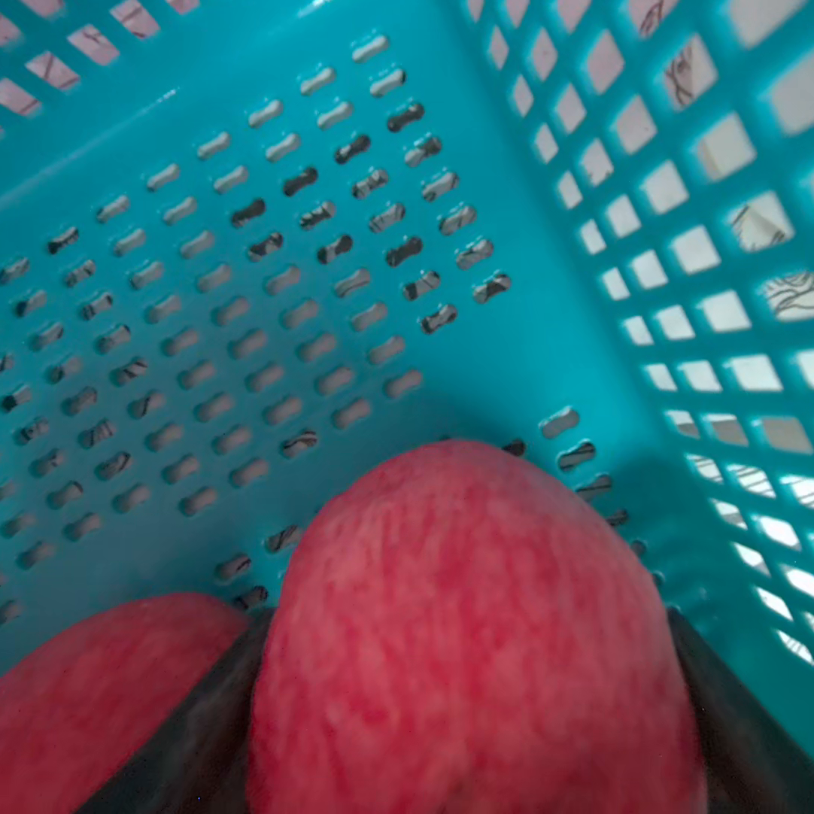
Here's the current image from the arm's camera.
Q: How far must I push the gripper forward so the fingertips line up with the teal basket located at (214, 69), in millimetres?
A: 79 millimetres in the pointing direction.
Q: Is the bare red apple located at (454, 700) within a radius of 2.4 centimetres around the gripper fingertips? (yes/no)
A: no
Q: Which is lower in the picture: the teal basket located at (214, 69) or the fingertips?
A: The fingertips are lower in the picture.
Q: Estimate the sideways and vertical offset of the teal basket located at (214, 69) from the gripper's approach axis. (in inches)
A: Move 2.5 inches left and 3.6 inches up.
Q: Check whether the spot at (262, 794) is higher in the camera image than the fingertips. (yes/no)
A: No.
